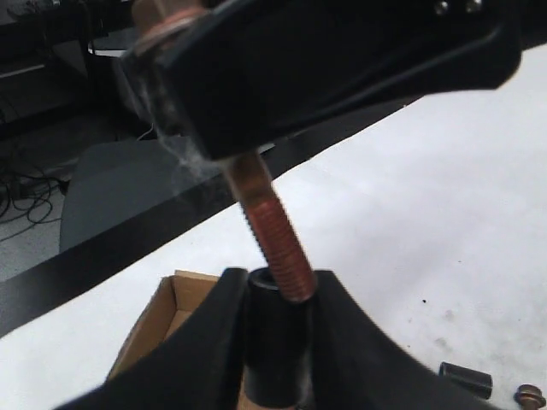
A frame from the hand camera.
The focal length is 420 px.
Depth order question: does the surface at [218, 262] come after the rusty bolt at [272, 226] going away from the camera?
yes
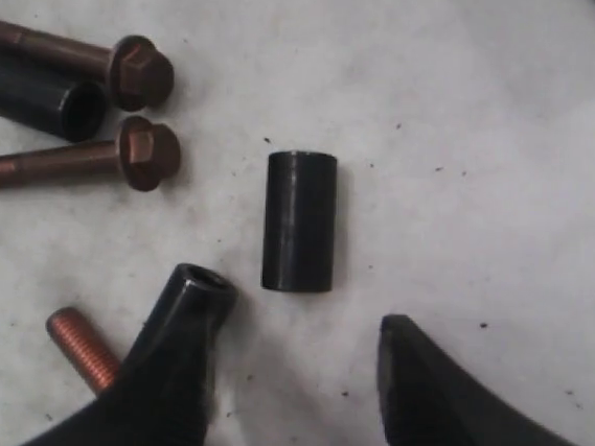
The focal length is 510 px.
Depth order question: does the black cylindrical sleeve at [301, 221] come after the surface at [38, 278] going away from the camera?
no
